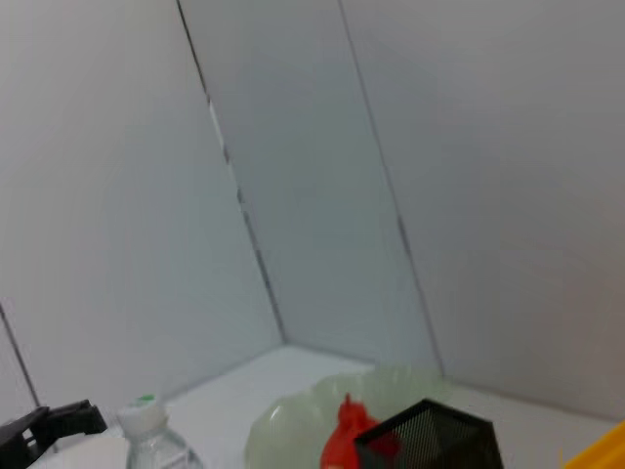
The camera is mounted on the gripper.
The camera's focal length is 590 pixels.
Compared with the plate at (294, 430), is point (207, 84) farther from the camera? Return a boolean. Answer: True
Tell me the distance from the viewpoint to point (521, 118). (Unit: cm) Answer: 53.2 cm.
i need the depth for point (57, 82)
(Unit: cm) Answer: 88.5 cm.
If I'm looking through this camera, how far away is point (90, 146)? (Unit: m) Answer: 0.904 m.
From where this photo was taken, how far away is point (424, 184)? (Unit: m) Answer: 0.656 m.
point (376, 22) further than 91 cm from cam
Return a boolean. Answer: False
